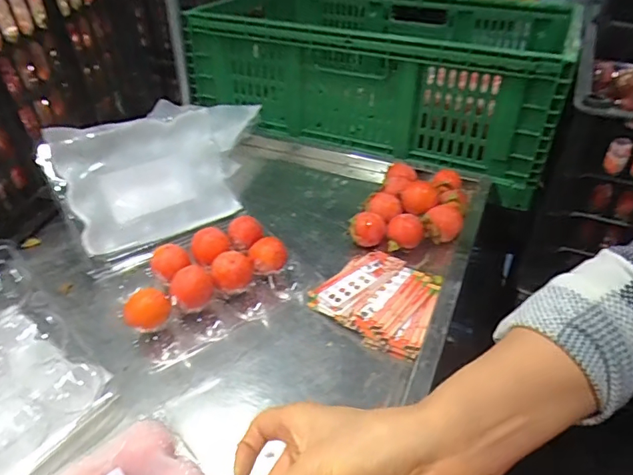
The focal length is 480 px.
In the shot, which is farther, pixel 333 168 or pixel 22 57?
pixel 333 168

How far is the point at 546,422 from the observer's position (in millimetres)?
297

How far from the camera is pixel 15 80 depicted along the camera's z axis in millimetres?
578

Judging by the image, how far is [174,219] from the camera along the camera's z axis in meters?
0.575

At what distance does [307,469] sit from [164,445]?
124 millimetres

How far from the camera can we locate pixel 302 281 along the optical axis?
53.1 centimetres

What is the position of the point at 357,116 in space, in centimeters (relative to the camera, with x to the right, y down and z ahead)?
(6.9, -20.1, 79.9)

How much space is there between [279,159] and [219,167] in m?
0.194

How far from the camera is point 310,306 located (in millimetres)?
515

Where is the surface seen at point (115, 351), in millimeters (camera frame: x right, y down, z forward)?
(-195, 111, 467)

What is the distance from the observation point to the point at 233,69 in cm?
81.4

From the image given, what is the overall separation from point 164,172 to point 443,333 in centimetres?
37.3

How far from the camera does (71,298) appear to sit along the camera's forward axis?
0.526 metres

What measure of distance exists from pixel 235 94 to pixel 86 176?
372 mm

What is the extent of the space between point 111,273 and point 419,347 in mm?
333

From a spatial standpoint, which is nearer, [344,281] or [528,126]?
[344,281]

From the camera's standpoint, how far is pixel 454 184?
26.03 inches

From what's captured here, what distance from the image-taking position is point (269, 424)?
0.333 m

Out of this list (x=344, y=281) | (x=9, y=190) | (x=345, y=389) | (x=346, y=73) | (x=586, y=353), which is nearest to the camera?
(x=586, y=353)

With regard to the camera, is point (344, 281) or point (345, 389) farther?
point (344, 281)

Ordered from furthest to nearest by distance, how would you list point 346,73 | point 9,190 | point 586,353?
point 346,73 → point 9,190 → point 586,353

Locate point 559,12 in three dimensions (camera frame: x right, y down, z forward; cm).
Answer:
(45.2, -41.8, 89.4)

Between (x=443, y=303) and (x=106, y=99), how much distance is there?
595 mm
